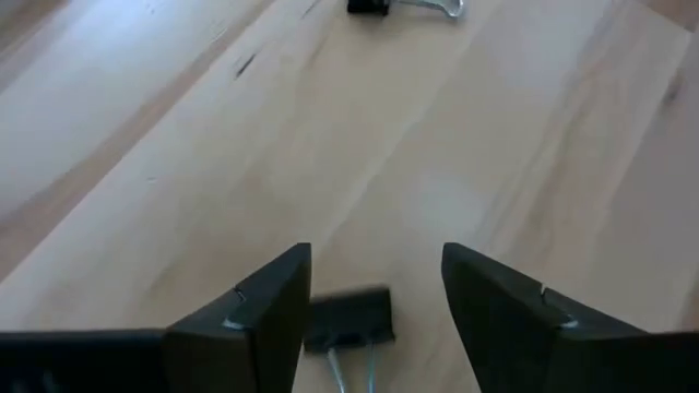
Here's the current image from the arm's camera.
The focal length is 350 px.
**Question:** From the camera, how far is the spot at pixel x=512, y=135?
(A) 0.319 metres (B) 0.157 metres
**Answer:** (B)

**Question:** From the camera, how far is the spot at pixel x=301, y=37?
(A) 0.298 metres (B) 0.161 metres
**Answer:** (B)

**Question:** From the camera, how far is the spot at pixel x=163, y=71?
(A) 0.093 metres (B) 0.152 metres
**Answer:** (B)

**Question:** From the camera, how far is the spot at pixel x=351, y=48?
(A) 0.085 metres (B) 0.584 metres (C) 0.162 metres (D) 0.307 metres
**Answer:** (C)

